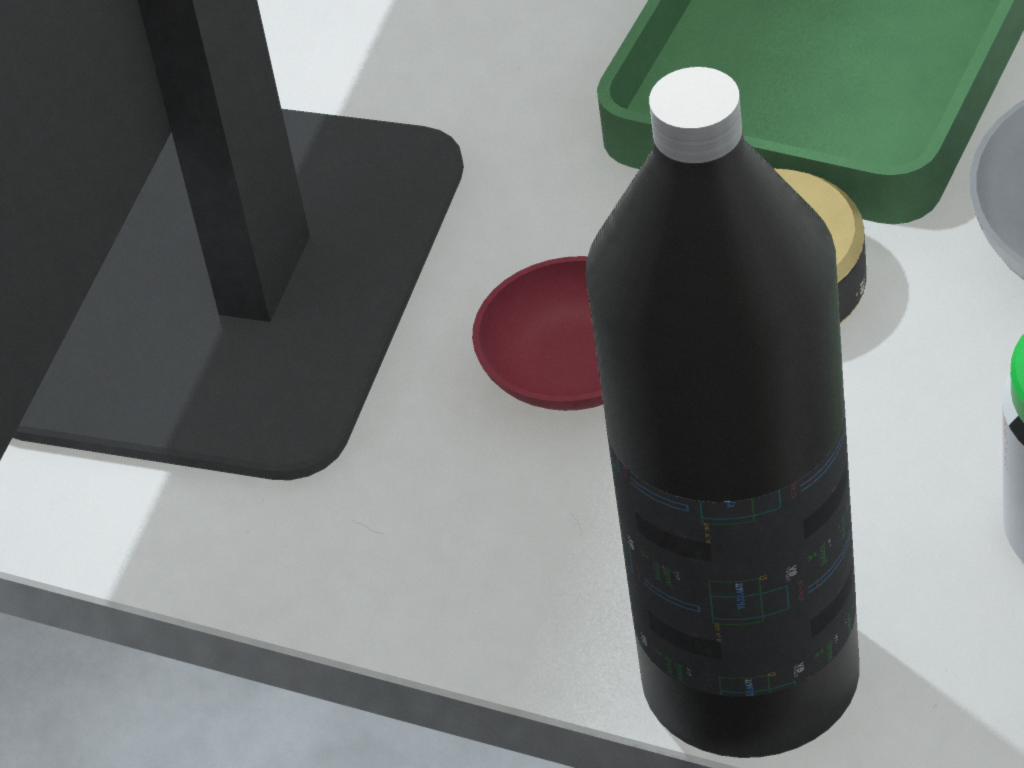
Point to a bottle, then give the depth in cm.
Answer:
(727, 433), 114.4 cm

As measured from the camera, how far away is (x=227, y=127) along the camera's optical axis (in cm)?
138.2

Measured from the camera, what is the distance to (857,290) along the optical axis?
1.432m

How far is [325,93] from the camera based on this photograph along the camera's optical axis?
1580 mm

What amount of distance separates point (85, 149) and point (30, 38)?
0.245 ft

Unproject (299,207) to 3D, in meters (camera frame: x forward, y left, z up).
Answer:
(1.480, 0.096, 0.080)

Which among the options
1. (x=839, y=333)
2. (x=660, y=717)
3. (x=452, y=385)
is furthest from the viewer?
(x=452, y=385)

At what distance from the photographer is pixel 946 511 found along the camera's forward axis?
1.358m

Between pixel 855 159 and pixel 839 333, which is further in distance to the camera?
pixel 855 159

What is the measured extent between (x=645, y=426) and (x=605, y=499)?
230 millimetres

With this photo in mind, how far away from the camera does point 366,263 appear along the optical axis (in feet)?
4.864

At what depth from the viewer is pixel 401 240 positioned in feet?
4.889

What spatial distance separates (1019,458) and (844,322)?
17.2 cm

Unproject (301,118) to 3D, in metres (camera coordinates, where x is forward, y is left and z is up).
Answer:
(1.554, 0.100, 0.126)

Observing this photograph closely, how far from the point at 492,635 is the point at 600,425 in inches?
4.76

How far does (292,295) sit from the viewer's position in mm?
1474

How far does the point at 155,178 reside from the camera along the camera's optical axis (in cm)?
153.7

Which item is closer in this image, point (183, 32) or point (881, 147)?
point (183, 32)
